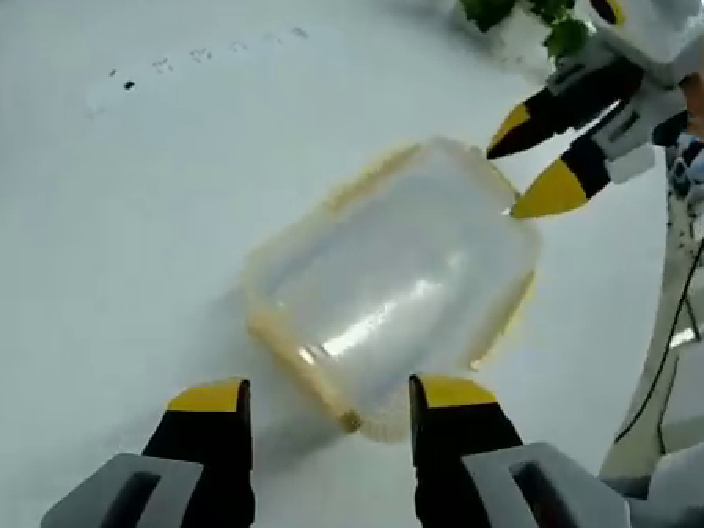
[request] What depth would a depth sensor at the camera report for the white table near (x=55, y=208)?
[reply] Roughly 6.7 inches.
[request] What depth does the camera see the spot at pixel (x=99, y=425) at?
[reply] Estimated at 5.4 inches.
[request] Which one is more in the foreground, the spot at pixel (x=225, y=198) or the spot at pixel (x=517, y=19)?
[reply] The spot at pixel (x=225, y=198) is nearer.
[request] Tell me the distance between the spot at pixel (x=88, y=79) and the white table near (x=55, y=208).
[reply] That's roughly 6.0 inches.
